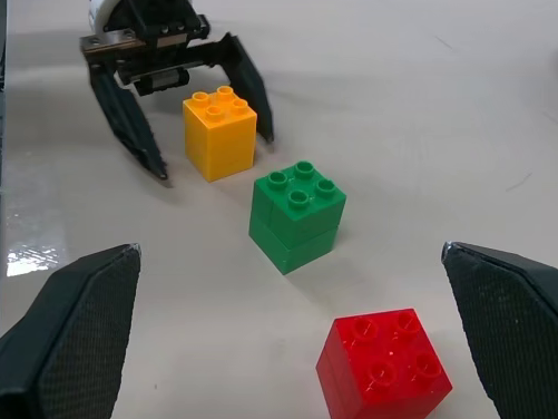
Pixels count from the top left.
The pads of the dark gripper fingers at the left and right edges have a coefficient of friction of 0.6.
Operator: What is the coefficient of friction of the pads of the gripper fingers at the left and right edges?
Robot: The coefficient of friction of the finger pads is 0.6.
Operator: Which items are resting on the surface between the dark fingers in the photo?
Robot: Orange, green and red toy blocks
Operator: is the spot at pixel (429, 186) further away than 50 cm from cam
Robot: No.
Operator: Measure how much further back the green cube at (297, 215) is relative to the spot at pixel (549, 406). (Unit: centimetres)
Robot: 11.6
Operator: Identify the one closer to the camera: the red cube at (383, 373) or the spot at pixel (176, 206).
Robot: red cube at (383, 373)
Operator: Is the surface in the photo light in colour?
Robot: Yes, it is
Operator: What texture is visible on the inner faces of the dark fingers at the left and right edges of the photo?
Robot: A fine, ridged texture
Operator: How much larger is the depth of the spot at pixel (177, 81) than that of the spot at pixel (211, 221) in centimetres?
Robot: 5.2
